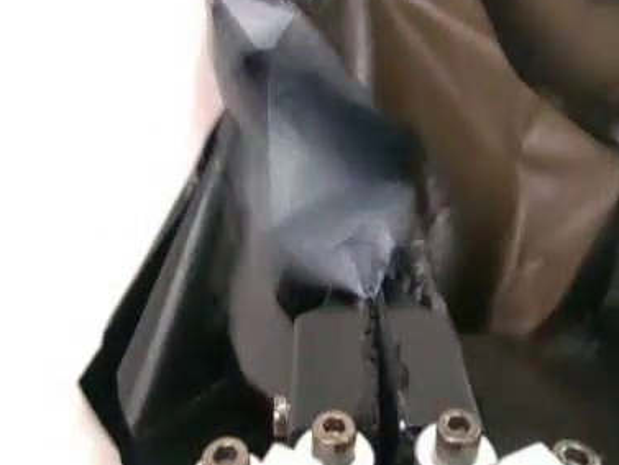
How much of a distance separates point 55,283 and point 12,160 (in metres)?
0.049

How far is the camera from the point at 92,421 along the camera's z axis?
27.8cm

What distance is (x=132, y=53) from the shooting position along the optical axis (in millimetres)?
313

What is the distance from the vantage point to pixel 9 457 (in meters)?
0.252

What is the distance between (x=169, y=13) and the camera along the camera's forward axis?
1.083 ft

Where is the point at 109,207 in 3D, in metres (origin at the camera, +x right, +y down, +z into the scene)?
(-0.109, -0.010, 0.295)

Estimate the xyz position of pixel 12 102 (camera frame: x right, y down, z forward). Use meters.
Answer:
(-0.147, -0.048, 0.270)

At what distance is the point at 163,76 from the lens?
1.062 feet

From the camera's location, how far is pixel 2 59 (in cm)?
27.0

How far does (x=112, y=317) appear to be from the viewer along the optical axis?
0.283 metres

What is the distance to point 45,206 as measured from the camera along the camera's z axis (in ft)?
0.902

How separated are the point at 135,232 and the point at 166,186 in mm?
29

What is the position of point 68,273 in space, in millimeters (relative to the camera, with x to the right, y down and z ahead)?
(-125, 16, 278)

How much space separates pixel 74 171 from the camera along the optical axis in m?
0.286
